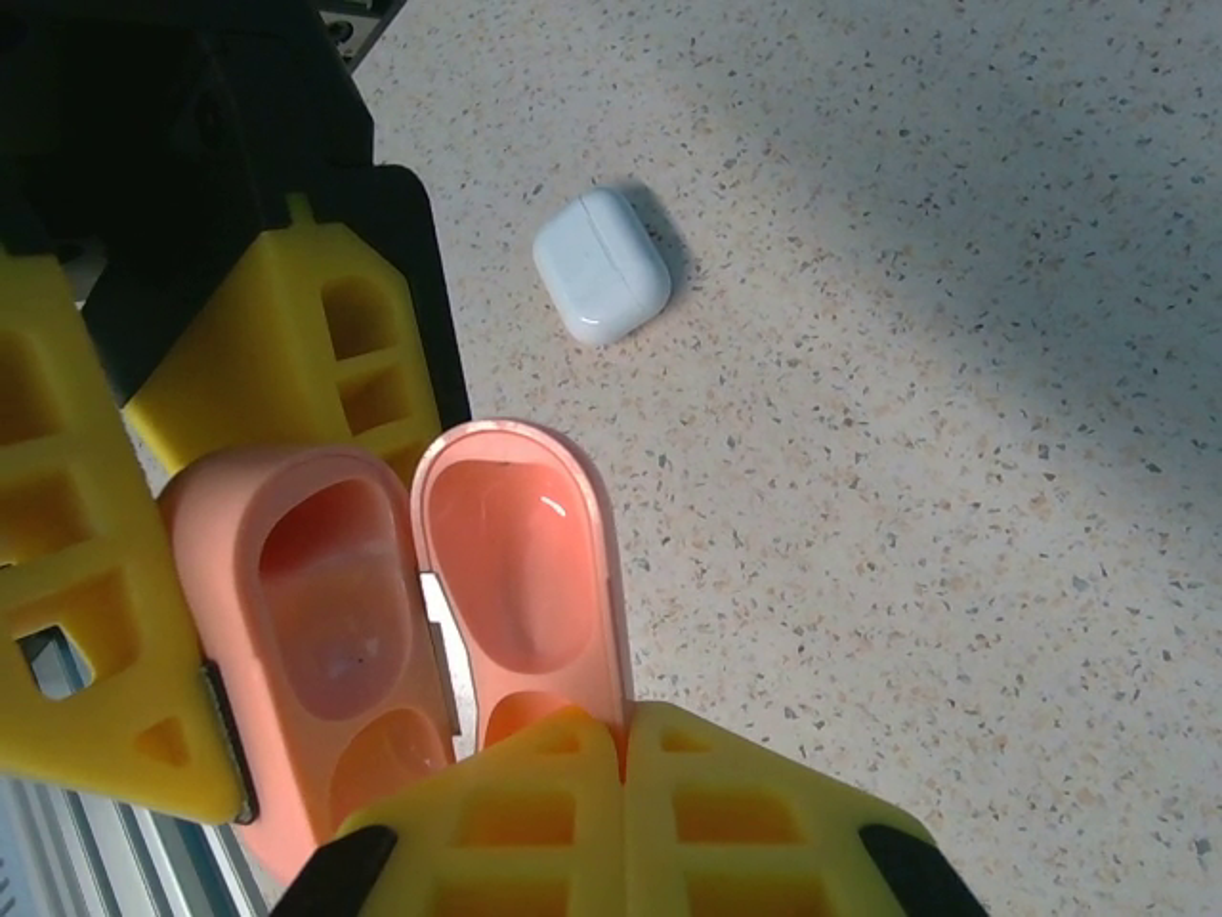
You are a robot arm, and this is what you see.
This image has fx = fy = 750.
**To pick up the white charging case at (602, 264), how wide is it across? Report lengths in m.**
0.044 m.

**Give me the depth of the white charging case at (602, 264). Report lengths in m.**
0.278 m.

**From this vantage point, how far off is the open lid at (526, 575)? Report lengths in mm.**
86 mm.

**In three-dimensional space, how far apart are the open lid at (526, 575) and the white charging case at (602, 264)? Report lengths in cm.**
21.1 cm.

